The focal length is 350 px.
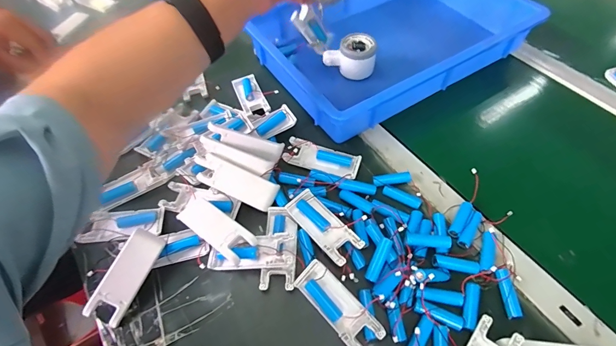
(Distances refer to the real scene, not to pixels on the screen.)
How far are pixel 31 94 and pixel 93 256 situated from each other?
0.24 m

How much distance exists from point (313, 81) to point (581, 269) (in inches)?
18.75

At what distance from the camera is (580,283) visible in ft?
1.54

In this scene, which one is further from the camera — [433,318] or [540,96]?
[540,96]

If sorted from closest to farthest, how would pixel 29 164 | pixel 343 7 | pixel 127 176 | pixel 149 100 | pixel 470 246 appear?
pixel 29 164, pixel 149 100, pixel 470 246, pixel 127 176, pixel 343 7

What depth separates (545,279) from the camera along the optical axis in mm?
392

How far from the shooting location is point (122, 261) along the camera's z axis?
388 mm

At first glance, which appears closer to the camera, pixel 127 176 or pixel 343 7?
pixel 127 176

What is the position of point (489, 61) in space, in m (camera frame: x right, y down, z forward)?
(0.299, -0.184, 0.573)

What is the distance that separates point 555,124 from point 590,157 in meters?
0.07

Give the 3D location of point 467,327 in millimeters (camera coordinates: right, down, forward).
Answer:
(165, 161, 359)

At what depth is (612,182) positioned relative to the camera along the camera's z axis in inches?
20.27

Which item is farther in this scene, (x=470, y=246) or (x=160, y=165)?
(x=160, y=165)

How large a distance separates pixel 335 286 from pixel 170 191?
0.836ft

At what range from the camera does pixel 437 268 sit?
0.39 m

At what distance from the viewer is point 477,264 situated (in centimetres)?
39.1

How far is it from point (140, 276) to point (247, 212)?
0.14 metres

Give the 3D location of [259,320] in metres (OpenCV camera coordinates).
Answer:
(-0.055, 0.165, 0.385)

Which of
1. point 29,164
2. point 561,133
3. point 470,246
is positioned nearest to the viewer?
point 29,164

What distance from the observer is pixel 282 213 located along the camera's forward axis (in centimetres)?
43.9

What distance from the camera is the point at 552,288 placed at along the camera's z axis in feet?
1.27

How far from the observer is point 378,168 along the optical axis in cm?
48.7

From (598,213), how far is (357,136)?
1.203 feet
